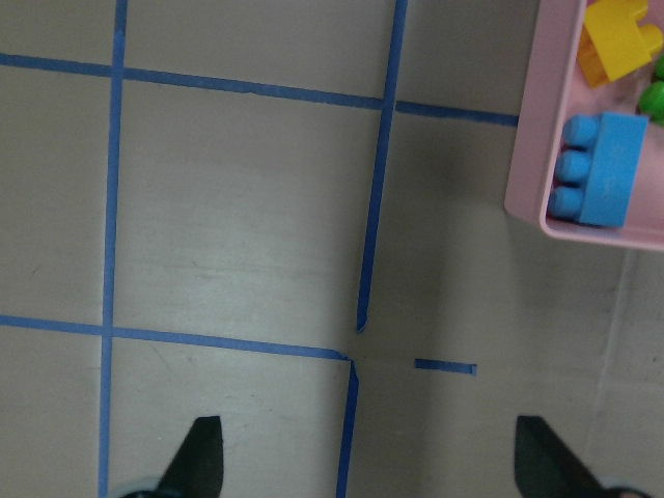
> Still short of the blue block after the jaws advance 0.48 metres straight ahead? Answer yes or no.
no
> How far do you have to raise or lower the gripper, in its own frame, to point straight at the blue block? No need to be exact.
up by 0.10 metres
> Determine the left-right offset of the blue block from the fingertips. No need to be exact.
right by 0.20 metres
